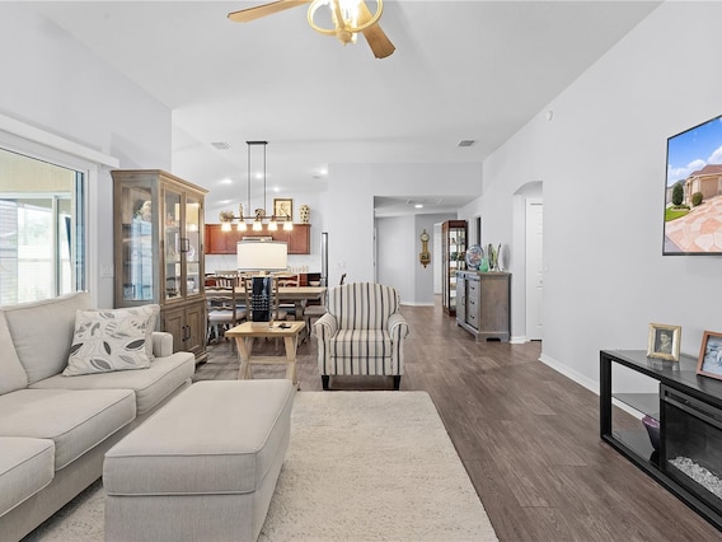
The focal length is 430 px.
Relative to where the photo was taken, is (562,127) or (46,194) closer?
(46,194)

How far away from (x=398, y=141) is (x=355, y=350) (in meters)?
3.38

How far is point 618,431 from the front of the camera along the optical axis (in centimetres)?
277

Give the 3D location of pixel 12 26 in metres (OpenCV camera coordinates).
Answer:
(-2.28, -1.60, 2.83)

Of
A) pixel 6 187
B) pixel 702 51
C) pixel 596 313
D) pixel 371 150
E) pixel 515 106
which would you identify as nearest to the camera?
pixel 702 51

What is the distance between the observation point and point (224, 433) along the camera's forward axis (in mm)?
1760

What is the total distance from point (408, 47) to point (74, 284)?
3.35m

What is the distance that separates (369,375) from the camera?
4.00 meters

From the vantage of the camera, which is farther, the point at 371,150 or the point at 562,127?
the point at 371,150

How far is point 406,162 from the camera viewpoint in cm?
716

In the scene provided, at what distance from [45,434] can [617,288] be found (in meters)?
3.71

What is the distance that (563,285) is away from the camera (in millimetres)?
4301

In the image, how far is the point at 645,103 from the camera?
9.91 ft

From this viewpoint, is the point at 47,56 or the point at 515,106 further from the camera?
the point at 515,106

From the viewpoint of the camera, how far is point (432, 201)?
8289 millimetres

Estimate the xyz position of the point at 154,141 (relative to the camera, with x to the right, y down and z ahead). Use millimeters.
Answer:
(-2164, -1352, 4524)

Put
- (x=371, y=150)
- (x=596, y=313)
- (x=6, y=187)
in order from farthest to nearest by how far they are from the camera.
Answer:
(x=371, y=150)
(x=596, y=313)
(x=6, y=187)

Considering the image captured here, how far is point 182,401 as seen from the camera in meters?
2.16

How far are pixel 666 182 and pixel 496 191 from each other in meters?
3.97

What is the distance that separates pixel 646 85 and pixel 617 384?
7.25 ft

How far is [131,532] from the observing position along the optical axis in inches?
64.4

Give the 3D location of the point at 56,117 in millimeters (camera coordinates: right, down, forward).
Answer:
(-2267, -1141, 3220)

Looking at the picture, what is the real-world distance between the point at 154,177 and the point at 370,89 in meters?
2.20
